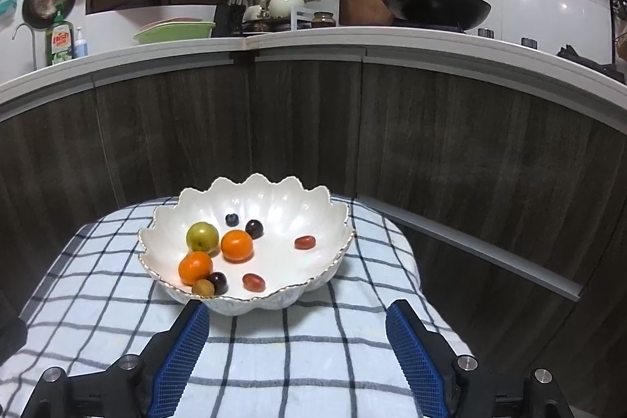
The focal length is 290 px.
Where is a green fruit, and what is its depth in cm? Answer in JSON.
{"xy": [202, 235], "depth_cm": 38.8}
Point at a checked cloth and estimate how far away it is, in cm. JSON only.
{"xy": [294, 394], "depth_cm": 23.6}
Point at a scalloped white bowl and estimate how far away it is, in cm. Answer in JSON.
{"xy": [322, 213], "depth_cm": 43.6}
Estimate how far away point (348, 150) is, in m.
0.664
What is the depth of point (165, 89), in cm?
62.3
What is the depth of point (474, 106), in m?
0.428
